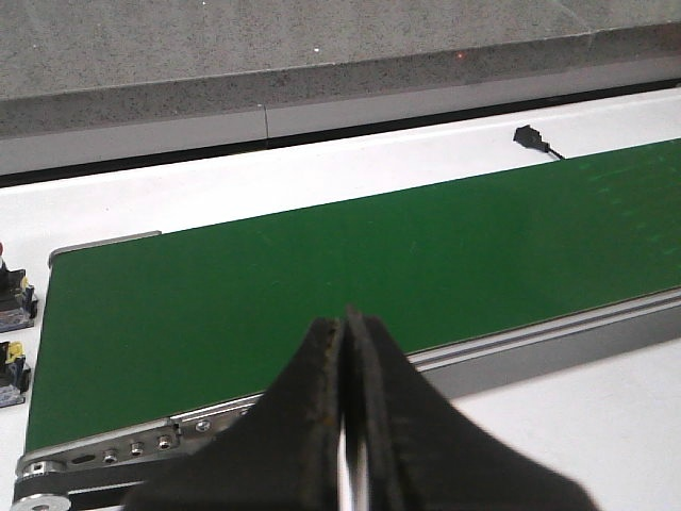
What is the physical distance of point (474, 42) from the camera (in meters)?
0.56

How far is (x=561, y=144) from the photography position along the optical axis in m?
0.59

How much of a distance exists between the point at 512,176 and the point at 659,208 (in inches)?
4.39

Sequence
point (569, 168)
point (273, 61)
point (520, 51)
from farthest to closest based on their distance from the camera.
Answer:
point (520, 51) → point (273, 61) → point (569, 168)

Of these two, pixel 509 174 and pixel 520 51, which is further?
pixel 520 51

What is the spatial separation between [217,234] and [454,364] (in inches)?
7.65

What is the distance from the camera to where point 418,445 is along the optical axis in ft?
0.22

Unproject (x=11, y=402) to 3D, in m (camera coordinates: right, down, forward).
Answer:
(-0.230, 0.119, 0.367)

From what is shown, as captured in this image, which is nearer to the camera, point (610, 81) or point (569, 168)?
point (569, 168)

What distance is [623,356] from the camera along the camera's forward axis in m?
0.40

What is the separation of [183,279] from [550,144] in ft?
1.43

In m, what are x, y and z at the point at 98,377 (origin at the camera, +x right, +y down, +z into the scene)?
(-0.142, 0.085, 0.308)

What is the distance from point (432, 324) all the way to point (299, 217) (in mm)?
136

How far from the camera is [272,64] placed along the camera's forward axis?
1.731 ft

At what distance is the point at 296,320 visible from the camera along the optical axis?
337mm

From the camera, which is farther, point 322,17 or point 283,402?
point 322,17

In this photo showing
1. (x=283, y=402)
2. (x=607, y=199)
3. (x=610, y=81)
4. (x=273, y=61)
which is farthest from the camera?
(x=610, y=81)

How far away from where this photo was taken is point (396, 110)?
60.7 centimetres

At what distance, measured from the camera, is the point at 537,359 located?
36.2 cm

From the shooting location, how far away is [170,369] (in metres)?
0.31

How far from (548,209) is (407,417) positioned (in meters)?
0.37

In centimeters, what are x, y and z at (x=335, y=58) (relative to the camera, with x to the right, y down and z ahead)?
(-0.6, -17.8, 53.6)
